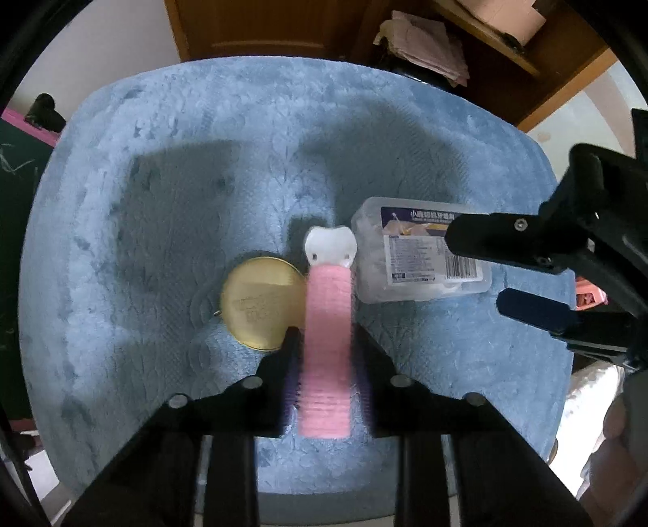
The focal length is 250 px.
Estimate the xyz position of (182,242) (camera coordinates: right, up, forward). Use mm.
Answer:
(-92, 18, 141)

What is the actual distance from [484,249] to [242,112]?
189 mm

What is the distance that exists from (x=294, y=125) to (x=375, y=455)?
24.7 centimetres

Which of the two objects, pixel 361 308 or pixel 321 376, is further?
pixel 361 308

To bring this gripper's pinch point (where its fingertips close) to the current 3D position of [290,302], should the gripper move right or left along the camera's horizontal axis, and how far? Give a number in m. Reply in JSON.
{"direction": "left", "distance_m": 0.018}

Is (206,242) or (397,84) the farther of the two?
(397,84)

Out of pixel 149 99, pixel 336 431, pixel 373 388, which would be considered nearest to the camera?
pixel 373 388

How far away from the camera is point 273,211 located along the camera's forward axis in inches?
6.00

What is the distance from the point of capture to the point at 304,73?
0.175 metres

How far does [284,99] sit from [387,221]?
0.137 metres

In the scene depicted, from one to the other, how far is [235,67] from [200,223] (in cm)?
16.6

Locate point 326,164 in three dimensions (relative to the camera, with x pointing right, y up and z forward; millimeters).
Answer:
(1, 74, 162)

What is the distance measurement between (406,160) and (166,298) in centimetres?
19.8

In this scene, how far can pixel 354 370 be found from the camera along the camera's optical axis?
0.106 metres

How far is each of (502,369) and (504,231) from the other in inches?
6.37

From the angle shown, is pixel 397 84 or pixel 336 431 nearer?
pixel 336 431

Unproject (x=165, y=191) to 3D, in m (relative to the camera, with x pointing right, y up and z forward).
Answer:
(-0.112, 0.056, 0.143)

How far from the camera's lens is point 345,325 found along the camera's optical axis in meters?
0.116

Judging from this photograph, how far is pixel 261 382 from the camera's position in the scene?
0.080m

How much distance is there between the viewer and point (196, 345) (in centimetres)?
13.4

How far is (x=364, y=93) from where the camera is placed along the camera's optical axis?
7.04 inches

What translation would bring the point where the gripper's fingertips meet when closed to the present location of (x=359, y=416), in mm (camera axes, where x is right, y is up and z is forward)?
(22, -59, 10)

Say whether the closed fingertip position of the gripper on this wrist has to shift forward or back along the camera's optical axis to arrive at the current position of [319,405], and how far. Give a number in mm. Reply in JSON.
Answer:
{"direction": "back", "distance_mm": 28}

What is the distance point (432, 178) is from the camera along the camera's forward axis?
0.174 metres

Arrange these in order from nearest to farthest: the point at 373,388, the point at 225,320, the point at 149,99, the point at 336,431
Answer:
the point at 373,388, the point at 336,431, the point at 225,320, the point at 149,99

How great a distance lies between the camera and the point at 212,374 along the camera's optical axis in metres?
0.133

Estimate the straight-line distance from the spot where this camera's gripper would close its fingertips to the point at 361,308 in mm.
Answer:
33
